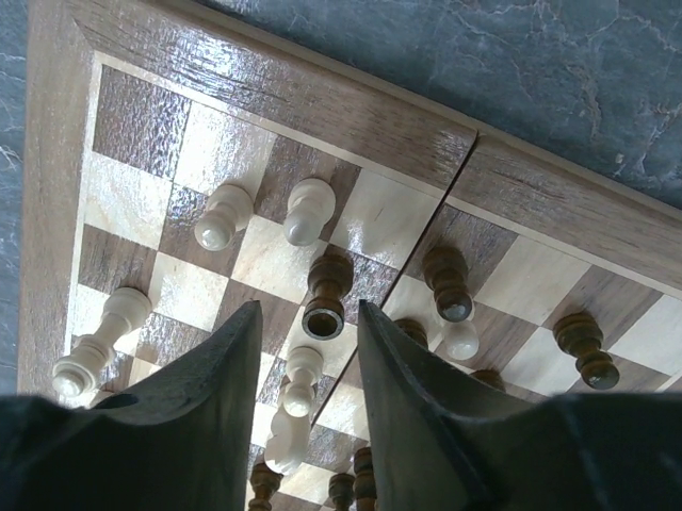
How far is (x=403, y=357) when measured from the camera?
96 mm

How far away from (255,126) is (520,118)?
0.093 meters

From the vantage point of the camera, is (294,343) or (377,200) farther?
(294,343)

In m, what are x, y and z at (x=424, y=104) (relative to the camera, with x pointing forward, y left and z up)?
(0.149, -0.027, 0.049)

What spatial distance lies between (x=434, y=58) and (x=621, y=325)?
4.75 inches

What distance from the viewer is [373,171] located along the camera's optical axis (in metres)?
0.153

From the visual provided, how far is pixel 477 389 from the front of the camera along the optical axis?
0.261 feet

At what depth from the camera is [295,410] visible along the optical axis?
0.173 metres

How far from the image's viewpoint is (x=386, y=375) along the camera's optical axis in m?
0.092

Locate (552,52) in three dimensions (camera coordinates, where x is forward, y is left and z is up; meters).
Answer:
(0.155, -0.069, 0.067)

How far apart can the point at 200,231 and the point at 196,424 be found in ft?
0.275

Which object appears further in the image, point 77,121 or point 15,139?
point 15,139

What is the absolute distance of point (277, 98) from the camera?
0.467 feet

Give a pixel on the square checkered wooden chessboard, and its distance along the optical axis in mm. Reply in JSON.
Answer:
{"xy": [270, 92], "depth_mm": 142}

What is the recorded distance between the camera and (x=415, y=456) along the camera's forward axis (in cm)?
6.5

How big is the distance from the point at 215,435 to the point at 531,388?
160mm

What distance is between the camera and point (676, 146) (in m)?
0.168
